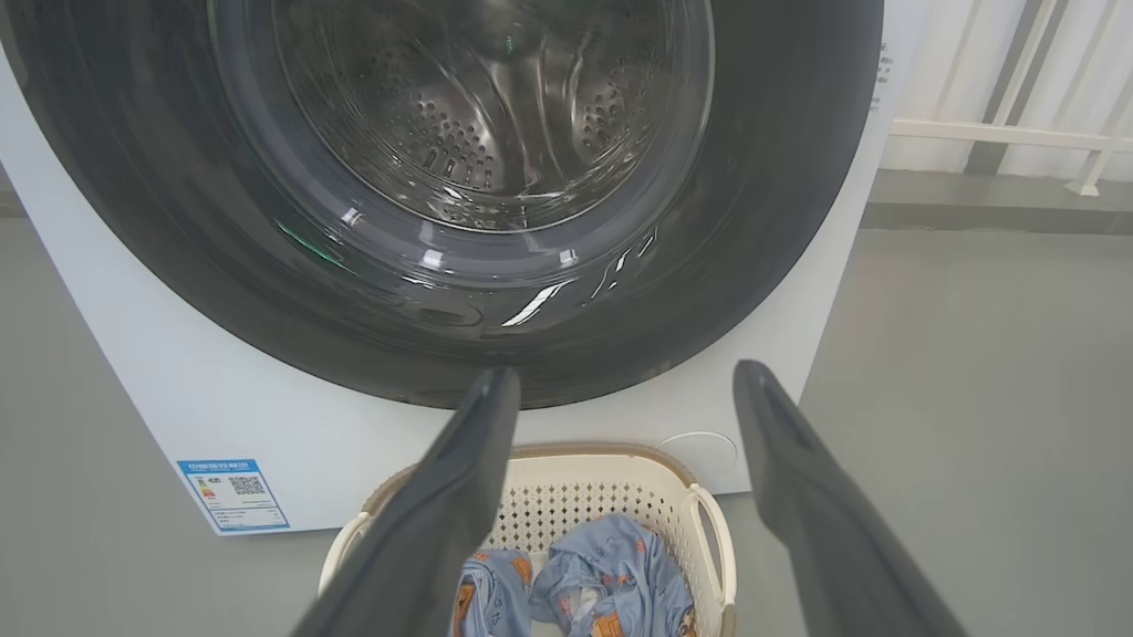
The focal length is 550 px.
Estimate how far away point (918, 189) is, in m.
1.31
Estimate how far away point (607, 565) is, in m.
0.46
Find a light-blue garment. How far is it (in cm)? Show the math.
Pixel: (610, 585)
Endpoints: (564, 630), (684, 583)
Size in the image = √((684 - 564)² + (630 - 583)²) = 129 px
Actual size ≈ 10.4 cm
Distance from the camera = focal length · actual size / size in the image = 550 · 10.4 / 129 = 44.3 cm
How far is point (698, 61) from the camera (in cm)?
34.4
